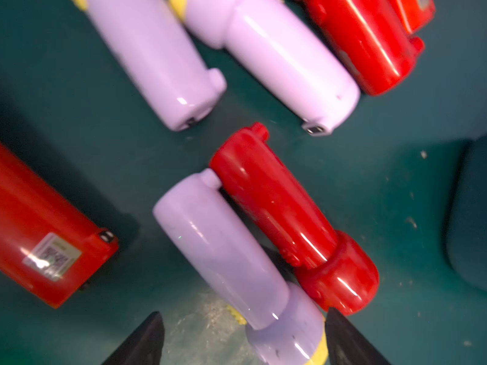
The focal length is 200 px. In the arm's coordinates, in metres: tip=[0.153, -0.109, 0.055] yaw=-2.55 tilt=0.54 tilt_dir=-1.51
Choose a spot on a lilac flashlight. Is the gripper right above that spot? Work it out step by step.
Lilac flashlight: pixel (222, 253)
Where the gripper would land: (236, 297)
Offset right in the picture ≈ -0.007 m
Offset up in the picture ≈ 0.022 m
Picture right, in the arm's axes = (cos(yaw), sin(yaw)) = (cos(-2.55), sin(-2.55)) = (-0.830, -0.558)
Picture up, in the arm's axes = (-sin(yaw), cos(yaw)) = (0.558, -0.830)
Move = offset right · picture right + offset up · picture up = -0.007 · (-0.830, -0.558) + 0.022 · (0.558, -0.830) = (0.018, -0.014) m
New position = tip + move = (0.153, -0.109) + (0.018, -0.014) = (0.171, -0.123) m
Length of the move = √(0.018² + (-0.014)²) = 0.023 m
Lined up (within 0.02 m)? 0.023 ≥ 0.02, so no
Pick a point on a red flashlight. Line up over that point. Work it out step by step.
Red flashlight: pixel (283, 203)
Where the gripper would land: (236, 297)
Offset right in the picture ≈ 0.027 m
Offset up in the picture ≈ 0.046 m
Picture right, in the arm's axes = (cos(yaw), sin(yaw)) = (cos(-2.55), sin(-2.55)) = (-0.830, -0.558)
Picture up, in the arm's axes = (-sin(yaw), cos(yaw)) = (0.558, -0.830)
Move = offset right · picture right + offset up · picture up = 0.027 · (-0.830, -0.558) + 0.046 · (0.558, -0.830) = (0.003, -0.053) m
New position = tip + move = (0.153, -0.109) + (0.003, -0.053) = (0.156, -0.162) m
Length of the move = √(0.003² + (-0.053)²) = 0.053 m
Lined up to begin with (within 0.02 m)? 0.053 ≥ 0.02, so no
